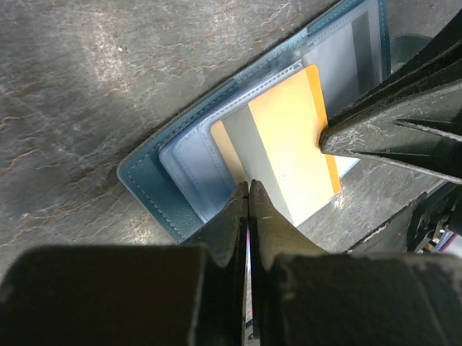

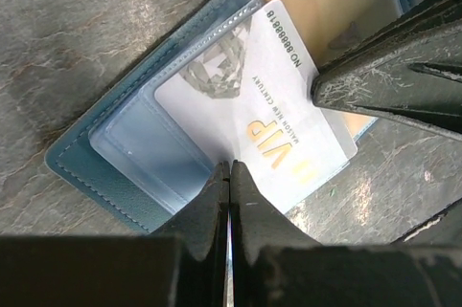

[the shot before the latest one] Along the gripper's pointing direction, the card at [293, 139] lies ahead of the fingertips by 1 inch.
